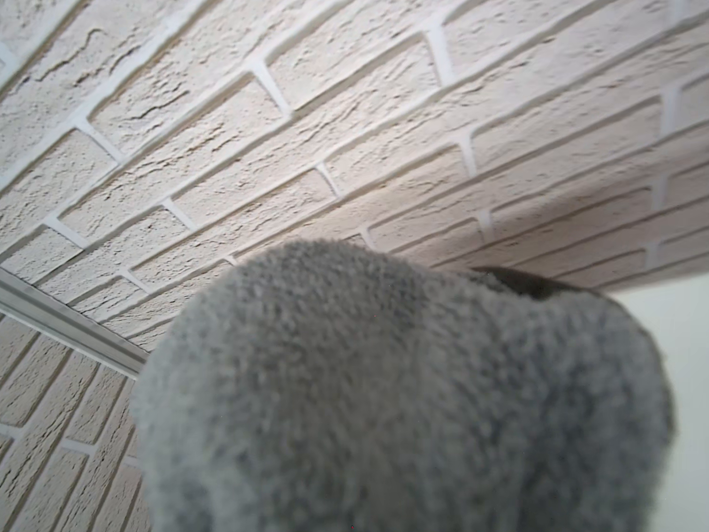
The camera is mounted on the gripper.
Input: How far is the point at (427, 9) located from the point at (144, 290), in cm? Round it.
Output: 48 centimetres
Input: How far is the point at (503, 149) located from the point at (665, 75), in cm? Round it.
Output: 13 centimetres
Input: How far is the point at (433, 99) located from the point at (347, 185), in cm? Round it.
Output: 11 centimetres
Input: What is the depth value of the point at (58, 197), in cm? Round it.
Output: 37 centimetres
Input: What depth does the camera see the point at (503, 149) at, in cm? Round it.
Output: 31 centimetres
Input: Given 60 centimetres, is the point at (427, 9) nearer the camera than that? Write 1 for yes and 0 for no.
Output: 1
